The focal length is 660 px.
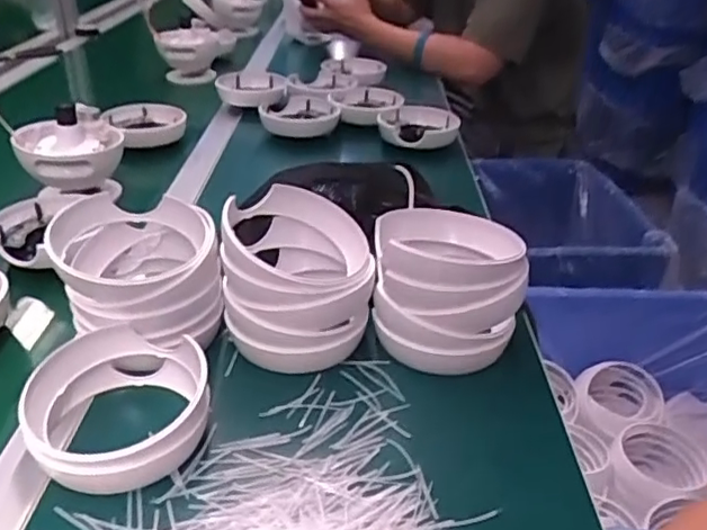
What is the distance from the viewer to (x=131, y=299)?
471 millimetres

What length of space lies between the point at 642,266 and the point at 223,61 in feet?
3.020

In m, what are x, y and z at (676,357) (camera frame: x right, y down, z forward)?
(0.484, 0.139, 0.996)

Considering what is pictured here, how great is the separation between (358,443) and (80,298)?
0.746 ft

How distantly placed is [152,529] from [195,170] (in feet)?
2.639

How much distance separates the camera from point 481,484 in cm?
43.5

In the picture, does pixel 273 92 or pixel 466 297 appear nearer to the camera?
pixel 466 297

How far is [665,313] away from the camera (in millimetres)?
964

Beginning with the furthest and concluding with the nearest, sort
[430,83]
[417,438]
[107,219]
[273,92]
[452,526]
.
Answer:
[430,83], [273,92], [107,219], [417,438], [452,526]

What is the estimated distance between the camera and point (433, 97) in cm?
145.0

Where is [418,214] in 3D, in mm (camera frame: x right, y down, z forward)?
(56, -44, 573)

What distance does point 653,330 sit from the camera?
96.5 cm

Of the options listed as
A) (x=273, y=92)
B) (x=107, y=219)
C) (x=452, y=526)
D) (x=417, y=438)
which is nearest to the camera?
(x=452, y=526)

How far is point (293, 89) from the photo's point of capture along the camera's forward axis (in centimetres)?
107.6

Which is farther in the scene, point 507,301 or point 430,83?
point 430,83

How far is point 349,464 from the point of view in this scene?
17.23 inches

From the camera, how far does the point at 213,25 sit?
1.632 metres

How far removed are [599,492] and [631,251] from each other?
490 mm

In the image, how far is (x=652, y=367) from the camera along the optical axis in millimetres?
1003

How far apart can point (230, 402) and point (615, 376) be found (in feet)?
2.329

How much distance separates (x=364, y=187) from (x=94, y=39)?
3.987ft

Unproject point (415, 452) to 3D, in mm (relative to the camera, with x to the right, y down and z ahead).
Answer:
(43, 128, 450)

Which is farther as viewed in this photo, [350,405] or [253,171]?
[253,171]
